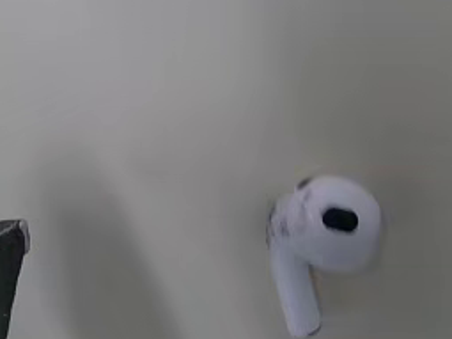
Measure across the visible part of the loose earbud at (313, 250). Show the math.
True size ≈ 1.6 cm
Endpoints: (269, 215), (344, 274)
Apparent size = √((344 − 269)² + (274 − 215)²) = 95 px
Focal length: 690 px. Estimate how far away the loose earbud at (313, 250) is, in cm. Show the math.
Depth = focal length × true size / apparent size = 690 × 1.6 / 95 = 11.6 cm
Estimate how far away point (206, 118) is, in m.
0.11
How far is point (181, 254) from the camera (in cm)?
12.0
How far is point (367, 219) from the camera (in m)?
0.11
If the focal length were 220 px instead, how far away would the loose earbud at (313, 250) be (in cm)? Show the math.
Depth = focal length × true size / apparent size = 220 × 1.6 / 95 = 3.7 cm
